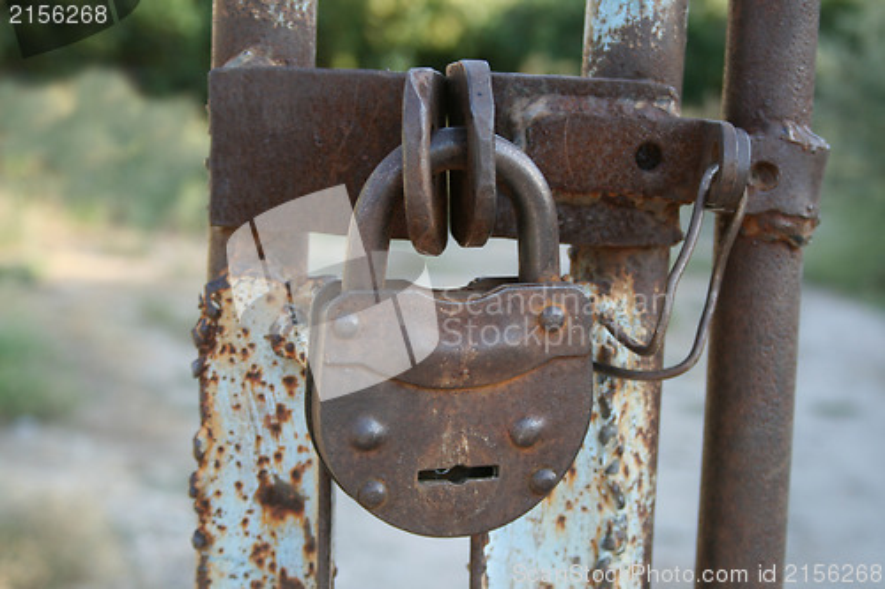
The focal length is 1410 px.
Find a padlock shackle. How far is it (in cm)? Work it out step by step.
Location: (445, 160)
Endpoints: (351, 221), (553, 202)
Apparent size = sqrt((553 - 351)**2 + (221 - 202)**2) = 203 px
Physical size ~ 6.1 cm
Depth = focal length * physical size / apparent size = 1410 * 6.1 / 203 = 42.4 cm
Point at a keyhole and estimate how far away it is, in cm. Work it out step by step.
Location: (457, 474)
Endpoints: (418, 476), (496, 471)
Apparent size = sqrt((496 - 418)**2 + (476 - 471)**2) = 78 px
Physical size ~ 2.4 cm
Depth = focal length * physical size / apparent size = 1410 * 2.4 / 78 = 43.4 cm
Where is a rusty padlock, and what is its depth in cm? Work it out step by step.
Location: (450, 368)
Endpoints: (432, 535), (464, 135)
Apparent size = sqrt((464 - 432)**2 + (535 - 135)**2) = 401 px
Physical size ~ 12.0 cm
Depth = focal length * physical size / apparent size = 1410 * 12.0 / 401 = 42.2 cm
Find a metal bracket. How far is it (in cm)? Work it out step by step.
Location: (549, 119)
Endpoints: (215, 130), (820, 172)
Apparent size = sqrt((820 - 215)**2 + (172 - 130)**2) = 606 px
Physical size ~ 20.5 cm
Depth = focal length * physical size / apparent size = 1410 * 20.5 / 606 = 47.7 cm
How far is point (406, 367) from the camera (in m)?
0.416
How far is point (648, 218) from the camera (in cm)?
49.5
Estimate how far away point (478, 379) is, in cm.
42.1
